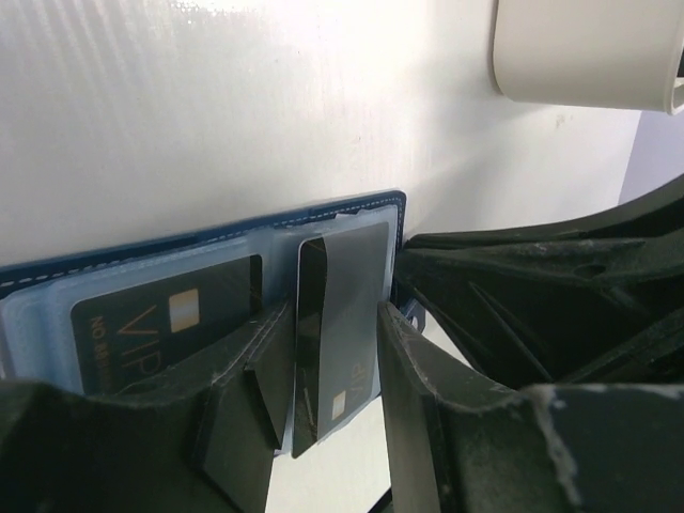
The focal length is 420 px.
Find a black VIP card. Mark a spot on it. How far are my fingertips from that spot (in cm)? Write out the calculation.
Where the fingertips would meet: pixel (329, 305), depth: about 15.0 cm
Black VIP card: pixel (139, 330), depth: about 10.6 cm
Ahead = object depth - fingertip depth = 10.6 - 15.0 = -4.4 cm
Right of the fingertips: about -4.7 cm
Down from the fingertips: about 0.2 cm
Straight-line distance = sqrt(ahead^2 + right^2 + down^2) = sqrt((-4.4)^2 + (-4.7)^2 + 0.2^2) = 6.4 cm
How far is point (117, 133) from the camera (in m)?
0.099
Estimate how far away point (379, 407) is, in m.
0.237
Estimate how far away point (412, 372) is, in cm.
8.2
